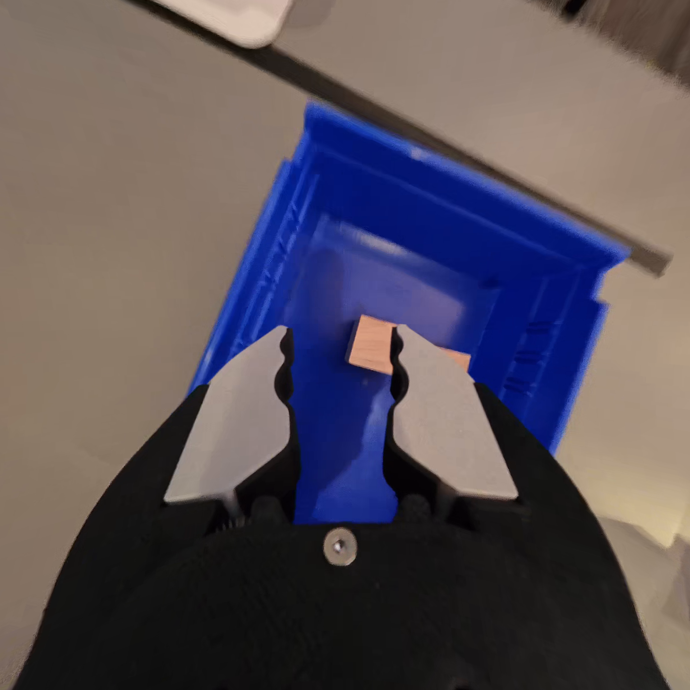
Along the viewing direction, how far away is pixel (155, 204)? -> 25.2 cm
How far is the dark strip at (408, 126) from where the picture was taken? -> 27.0 cm
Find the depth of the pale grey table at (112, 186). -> 24.9 cm
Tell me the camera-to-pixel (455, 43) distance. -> 27.2 cm
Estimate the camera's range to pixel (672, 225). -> 29.5 cm
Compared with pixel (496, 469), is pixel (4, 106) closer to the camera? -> No
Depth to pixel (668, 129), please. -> 29.2 cm
